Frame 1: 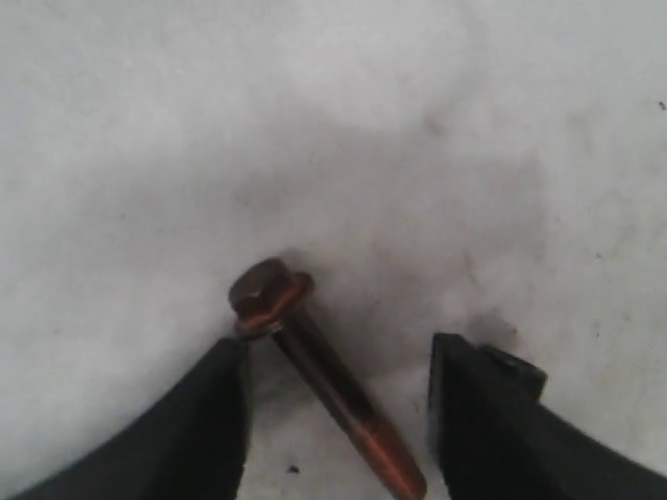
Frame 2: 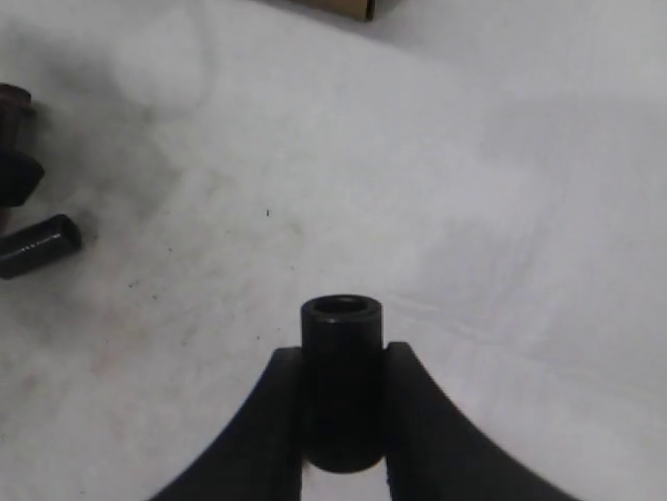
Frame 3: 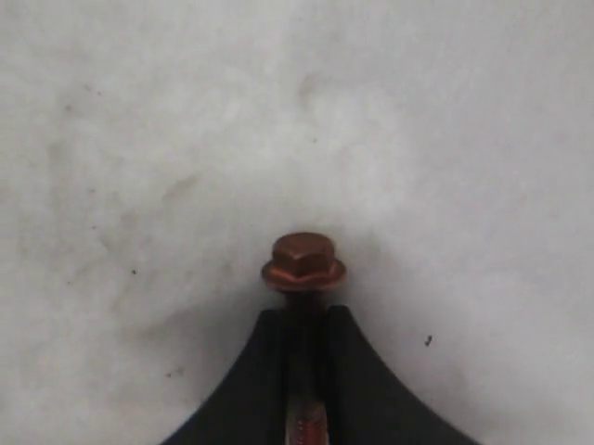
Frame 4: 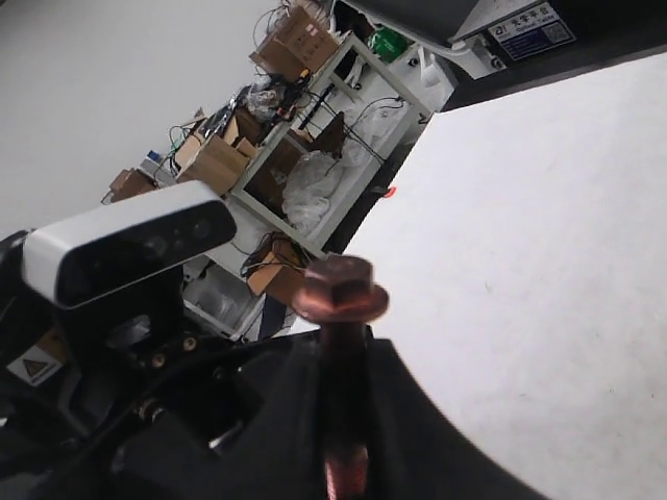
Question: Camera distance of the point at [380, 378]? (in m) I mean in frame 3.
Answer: 0.082m

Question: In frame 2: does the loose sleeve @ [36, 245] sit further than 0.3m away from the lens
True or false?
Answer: False

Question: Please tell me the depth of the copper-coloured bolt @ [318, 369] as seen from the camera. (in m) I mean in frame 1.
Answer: 0.122m

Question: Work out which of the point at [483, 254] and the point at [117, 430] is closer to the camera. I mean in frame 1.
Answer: The point at [117, 430]

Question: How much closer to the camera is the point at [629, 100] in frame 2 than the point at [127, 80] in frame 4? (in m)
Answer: 3.072m

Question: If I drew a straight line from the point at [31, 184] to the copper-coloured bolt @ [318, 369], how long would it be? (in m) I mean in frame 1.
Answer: 0.074m

